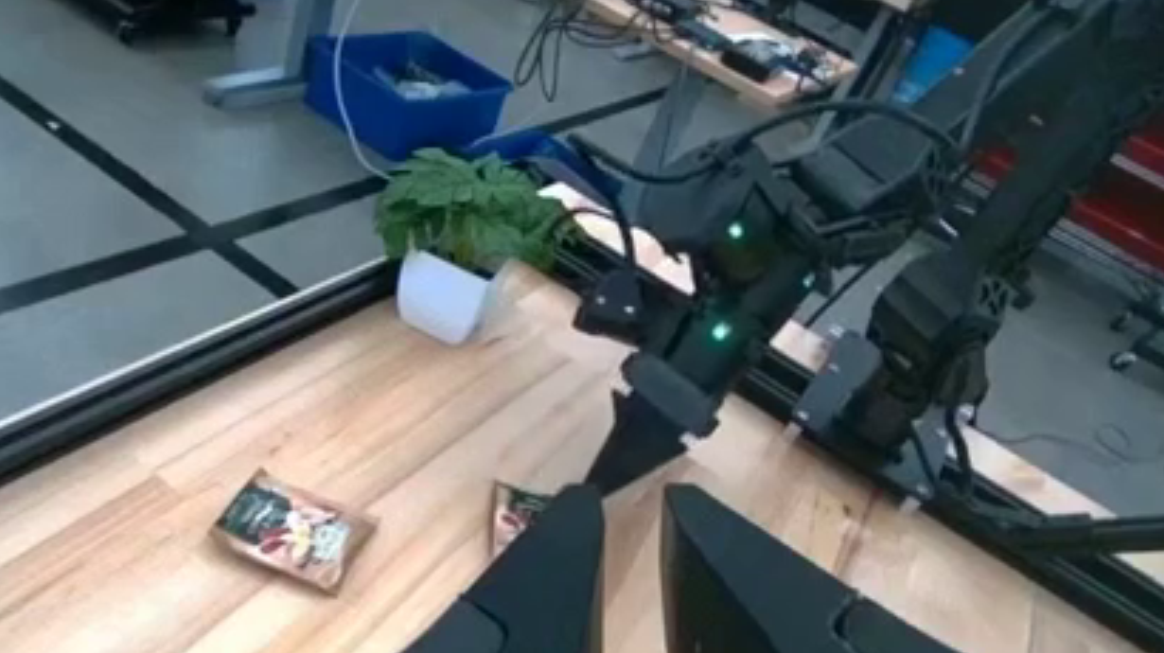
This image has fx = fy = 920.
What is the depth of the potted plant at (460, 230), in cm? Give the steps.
Physical size ≈ 12.5 cm
Opposite edges: (398, 293), (520, 170)
Size in the image = √((520 − 398)² + (293 − 170)²) = 173 px
Depth = focal length × physical size / size in the image = 920 × 12.5 / 173 = 66.5 cm
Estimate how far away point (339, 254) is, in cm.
235.3
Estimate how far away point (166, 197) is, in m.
2.294
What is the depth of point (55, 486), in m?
0.471
